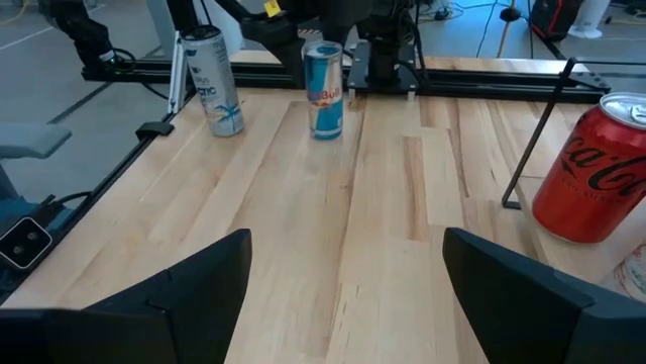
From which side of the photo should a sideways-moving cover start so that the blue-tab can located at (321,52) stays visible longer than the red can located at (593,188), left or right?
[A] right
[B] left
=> [A]
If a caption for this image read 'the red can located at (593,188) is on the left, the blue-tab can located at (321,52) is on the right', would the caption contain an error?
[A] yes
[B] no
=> [A]
